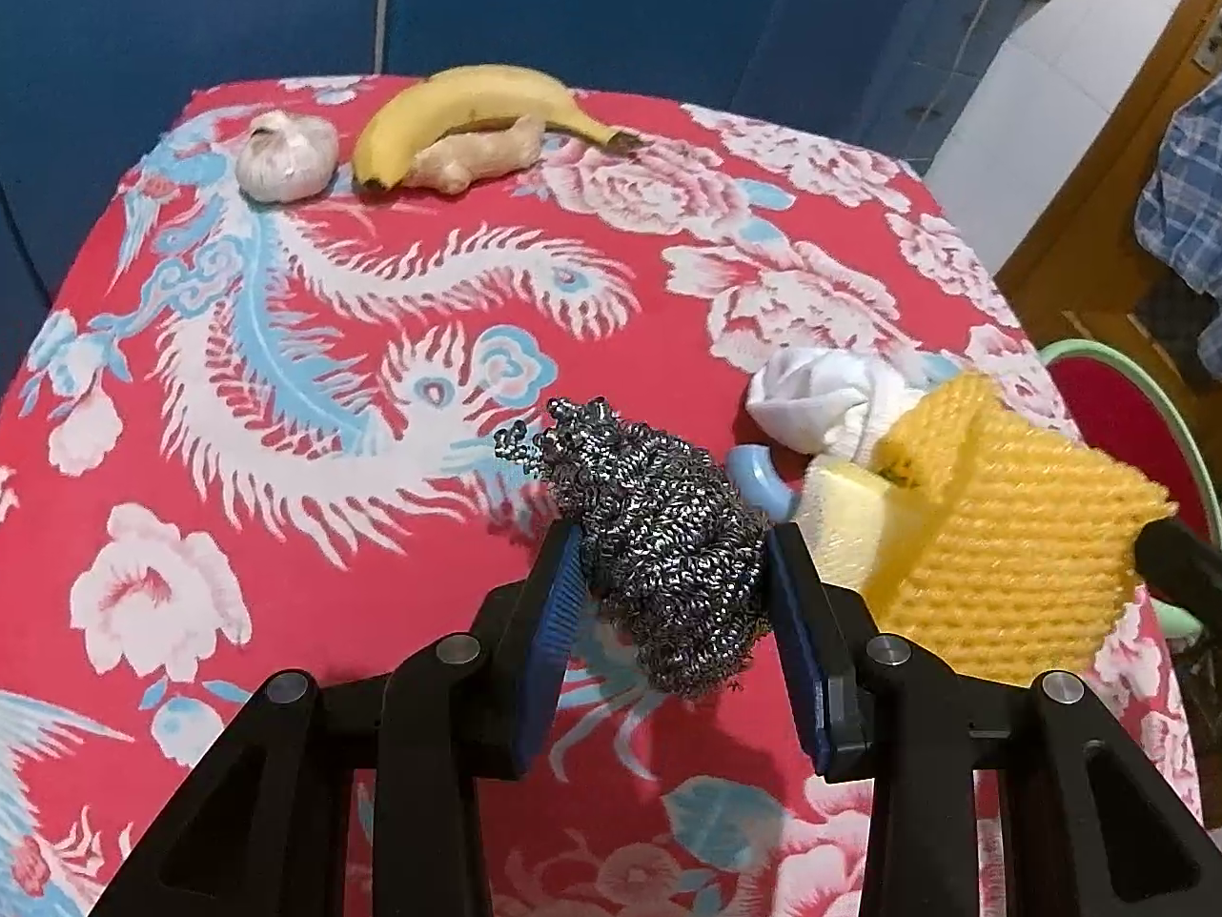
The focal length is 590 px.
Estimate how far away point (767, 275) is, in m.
0.293
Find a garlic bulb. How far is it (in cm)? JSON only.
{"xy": [288, 161], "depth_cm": 21.2}
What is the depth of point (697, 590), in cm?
10.5
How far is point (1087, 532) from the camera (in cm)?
13.3
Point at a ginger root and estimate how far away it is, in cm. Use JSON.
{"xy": [457, 161], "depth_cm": 25.5}
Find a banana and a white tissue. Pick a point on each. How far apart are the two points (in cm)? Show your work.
Banana: pixel (478, 96), depth ≈ 28.5 cm
White tissue: pixel (823, 401), depth ≈ 18.4 cm
Difference across the image ≈ 22.8 cm
Depth difference = 28.5 − 18.4 = 10.1 cm
Total distance = √(difference across the image² + depth difference²) = √(22.8² + 10.1²) = 24.9 cm
